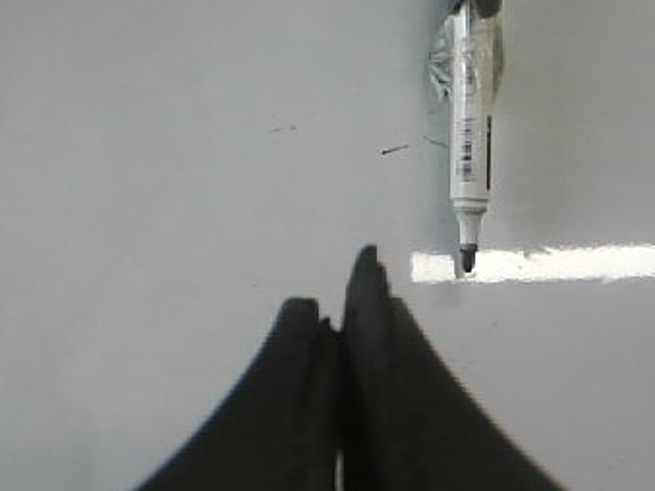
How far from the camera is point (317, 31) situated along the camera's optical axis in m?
0.380

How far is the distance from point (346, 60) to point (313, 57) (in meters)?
0.013

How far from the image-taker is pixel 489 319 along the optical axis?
367 mm

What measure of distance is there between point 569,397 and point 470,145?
0.334 feet

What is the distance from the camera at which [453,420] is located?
0.093 meters

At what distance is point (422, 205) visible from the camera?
0.372m

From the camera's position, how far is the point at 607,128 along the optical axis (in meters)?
0.374

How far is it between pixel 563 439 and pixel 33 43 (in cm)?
25.9

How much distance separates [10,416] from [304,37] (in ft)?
0.603

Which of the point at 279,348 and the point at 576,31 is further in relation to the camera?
the point at 576,31

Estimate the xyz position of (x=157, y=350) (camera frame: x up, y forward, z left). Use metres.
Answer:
(-0.040, 0.369, 0.065)

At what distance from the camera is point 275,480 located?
8.0 cm

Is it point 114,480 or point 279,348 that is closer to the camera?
point 279,348

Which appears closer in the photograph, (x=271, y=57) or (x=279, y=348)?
(x=279, y=348)

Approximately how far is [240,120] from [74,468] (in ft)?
0.474

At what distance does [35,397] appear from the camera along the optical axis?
1.208ft

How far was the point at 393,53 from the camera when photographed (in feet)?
1.242

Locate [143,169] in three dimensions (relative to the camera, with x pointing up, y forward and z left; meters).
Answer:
(0.030, 0.376, 0.073)

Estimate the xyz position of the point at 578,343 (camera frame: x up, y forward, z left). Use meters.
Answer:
(-0.037, 0.365, -0.096)

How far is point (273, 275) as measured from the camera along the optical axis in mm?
371

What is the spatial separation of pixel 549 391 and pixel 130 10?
0.735ft
